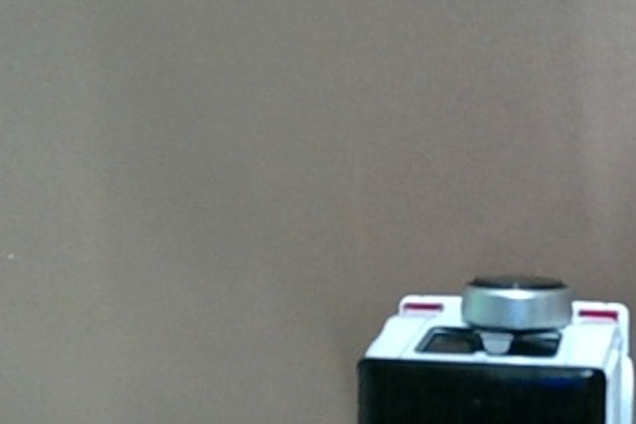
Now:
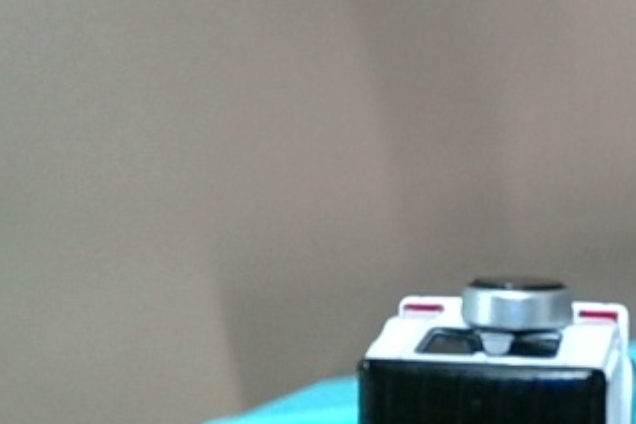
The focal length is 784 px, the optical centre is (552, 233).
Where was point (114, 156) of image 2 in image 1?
out of view
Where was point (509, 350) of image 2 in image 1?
moved
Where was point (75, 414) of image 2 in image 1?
out of view
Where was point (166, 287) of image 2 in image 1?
out of view
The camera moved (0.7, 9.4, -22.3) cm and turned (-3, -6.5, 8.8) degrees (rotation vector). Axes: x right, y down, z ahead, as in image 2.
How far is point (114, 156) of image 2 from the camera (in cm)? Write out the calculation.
In image 1: out of view, so can't triangulate
Depth by eye ~ 39.0 cm
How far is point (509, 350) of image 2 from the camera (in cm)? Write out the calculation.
In image 1: it moved, so can't triangulate
Depth by eye ~ 12.8 cm
